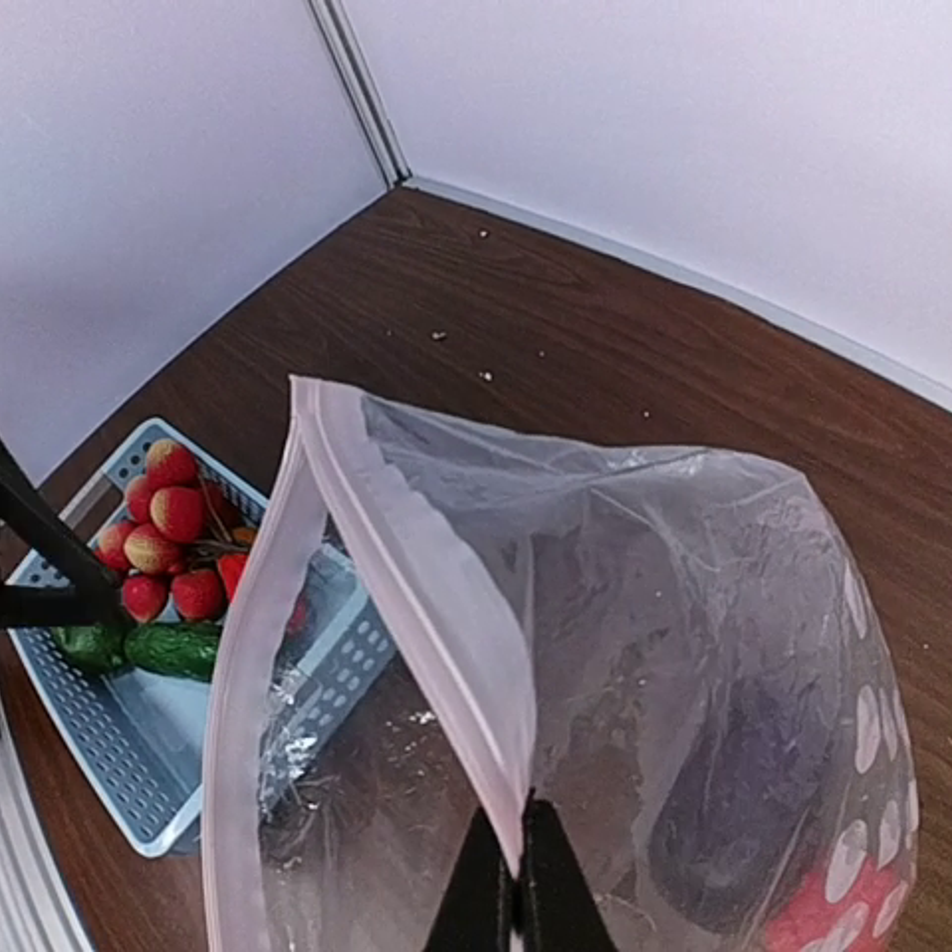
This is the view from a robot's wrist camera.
Prompt: sideways move needed to align with the cucumber near (179, 649) (cm)? Use a full sentence.
Response: For the fingers to line up with the cucumber near (179, 649), the hand should shift 22.8 centimetres left.

Prompt: How far forward until the jaws are level with the cucumber near (179, 649) (cm)? Use a full sentence.
Response: The cucumber near (179, 649) lies ahead of the gripper tips, along the gripper axis, by 26.1 centimetres.

